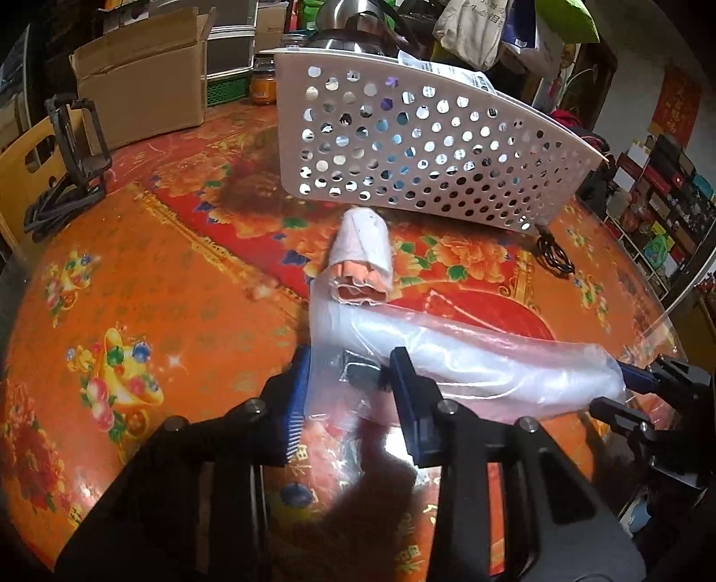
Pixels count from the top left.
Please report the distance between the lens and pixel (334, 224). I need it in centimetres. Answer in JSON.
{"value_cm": 20.6}

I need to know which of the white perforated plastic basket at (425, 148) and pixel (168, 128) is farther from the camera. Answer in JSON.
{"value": "pixel (168, 128)"}

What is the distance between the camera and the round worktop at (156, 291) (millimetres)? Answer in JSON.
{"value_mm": 143}

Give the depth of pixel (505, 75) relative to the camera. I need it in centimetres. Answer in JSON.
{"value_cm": 69.4}

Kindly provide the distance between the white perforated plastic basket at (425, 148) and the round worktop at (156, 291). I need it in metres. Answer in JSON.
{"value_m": 0.198}

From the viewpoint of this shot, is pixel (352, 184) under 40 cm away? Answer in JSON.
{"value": true}

